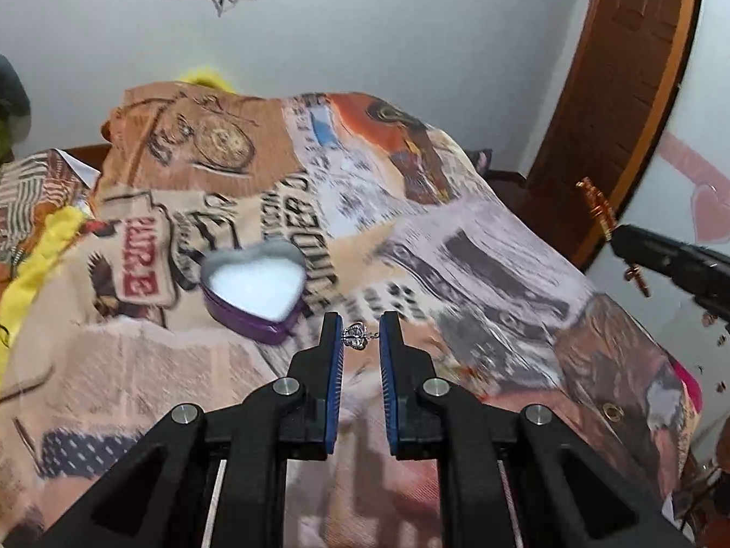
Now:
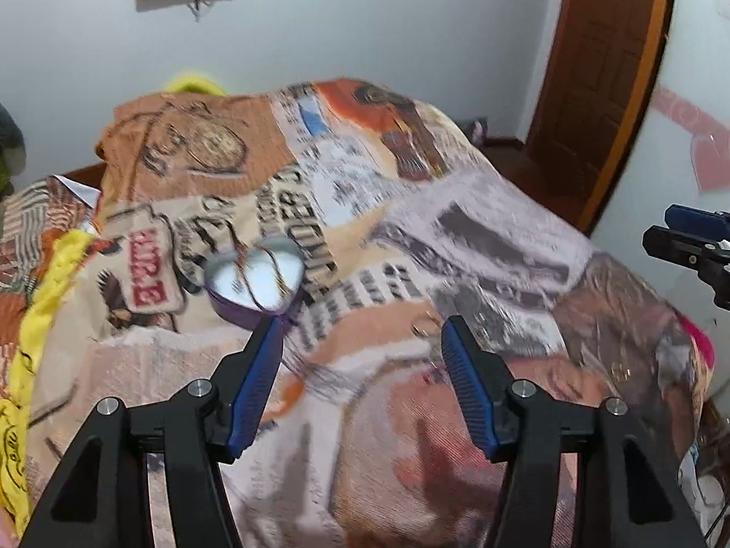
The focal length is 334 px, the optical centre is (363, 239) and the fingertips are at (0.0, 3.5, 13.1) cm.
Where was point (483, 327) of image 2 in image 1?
[487, 357]
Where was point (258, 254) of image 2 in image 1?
[259, 257]
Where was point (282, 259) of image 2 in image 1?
[284, 265]
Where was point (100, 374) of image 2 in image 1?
[79, 361]
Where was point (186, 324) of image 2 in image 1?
[176, 320]
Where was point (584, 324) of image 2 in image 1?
[581, 362]
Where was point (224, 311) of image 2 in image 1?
[217, 312]
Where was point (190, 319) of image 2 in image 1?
[180, 316]
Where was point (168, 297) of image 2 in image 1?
[160, 289]
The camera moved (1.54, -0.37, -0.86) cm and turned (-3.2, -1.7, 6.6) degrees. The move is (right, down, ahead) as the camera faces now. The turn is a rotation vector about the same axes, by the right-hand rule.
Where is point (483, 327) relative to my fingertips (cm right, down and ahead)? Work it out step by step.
Same point in image 1: (487, 357)
Lens distortion: too large to triangulate
Depth ~ 24.1 cm
Right of the camera ~ 9.3 cm
Down from the camera ~ 6.9 cm
From the fingertips = (right, down, depth) - fingertips = (9.3, 6.9, 24.1) - (0.0, 3.5, 13.1) = (9.3, 3.4, 11.0) cm
Between the fingers? no
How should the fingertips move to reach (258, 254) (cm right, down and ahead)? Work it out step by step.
Same point in image 1: (259, 257)
Lens distortion: small
Without the rotation = (259, 257) rotated by (3.2, 1.7, -6.6) degrees = (272, 249)
Shift in x = 272 - 258 = 14 px
Pixels from centre = 272 - 363 = -91 px
Depth = (focal length * move right - pixels from centre * move ahead) / shift = (334 * 1.54 - (-91) * (-0.86)) / 14 = (514.36 - 78.26) / 14 = 436.1 / 14 = 31.2 cm
Right of the camera ~ -10.0 cm
Down from the camera ~ 1.5 cm
From the fingertips = (right, down, depth) - fingertips = (-10.0, 1.5, 31.2) - (0.0, 3.5, 13.1) = (-10.0, -2.0, 18.1) cm
Between the fingers? no
